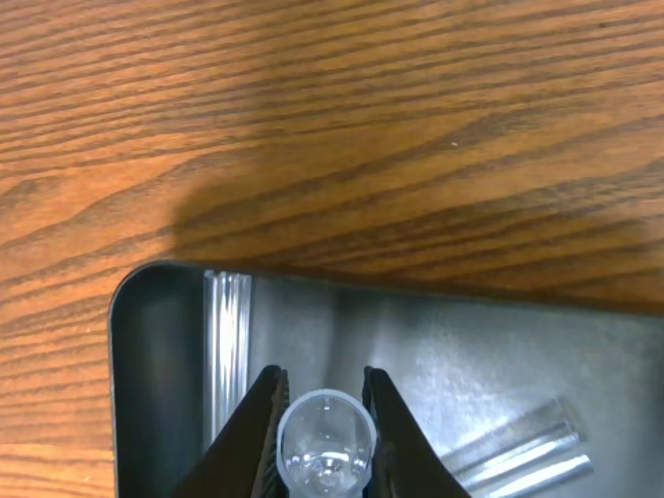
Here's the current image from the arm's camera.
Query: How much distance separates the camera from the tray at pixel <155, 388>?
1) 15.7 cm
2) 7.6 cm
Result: 1) 15.7 cm
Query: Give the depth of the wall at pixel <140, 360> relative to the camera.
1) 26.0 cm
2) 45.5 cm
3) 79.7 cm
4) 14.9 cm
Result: 4) 14.9 cm
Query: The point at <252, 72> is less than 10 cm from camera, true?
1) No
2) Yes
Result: 1) No
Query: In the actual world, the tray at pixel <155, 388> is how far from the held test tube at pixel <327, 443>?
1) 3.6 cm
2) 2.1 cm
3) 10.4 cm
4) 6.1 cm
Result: 3) 10.4 cm
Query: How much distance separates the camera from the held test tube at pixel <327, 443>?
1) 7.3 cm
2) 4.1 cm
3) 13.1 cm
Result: 1) 7.3 cm
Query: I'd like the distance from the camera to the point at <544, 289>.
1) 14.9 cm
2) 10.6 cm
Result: 1) 14.9 cm
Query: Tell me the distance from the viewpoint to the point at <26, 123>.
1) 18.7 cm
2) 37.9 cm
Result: 1) 18.7 cm
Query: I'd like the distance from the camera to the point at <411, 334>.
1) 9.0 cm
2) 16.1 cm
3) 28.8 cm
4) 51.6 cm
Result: 2) 16.1 cm
